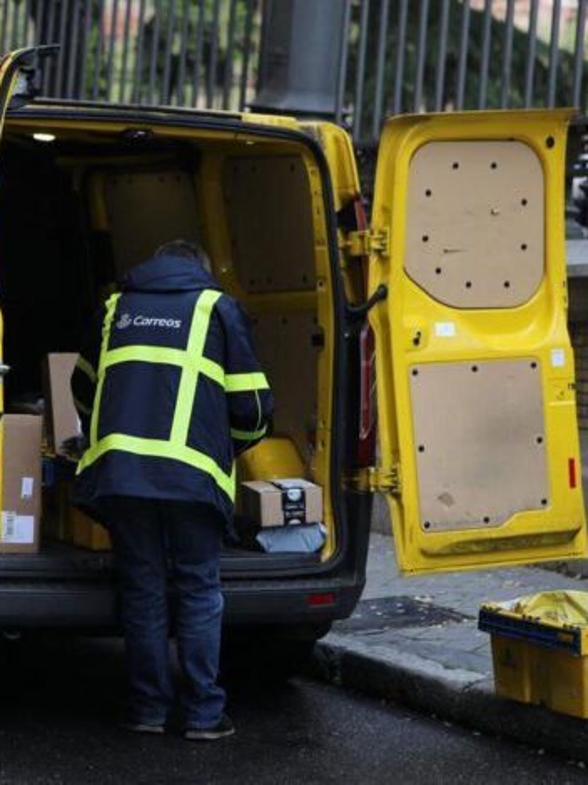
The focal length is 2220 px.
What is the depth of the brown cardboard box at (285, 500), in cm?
766.8
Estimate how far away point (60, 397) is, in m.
8.039
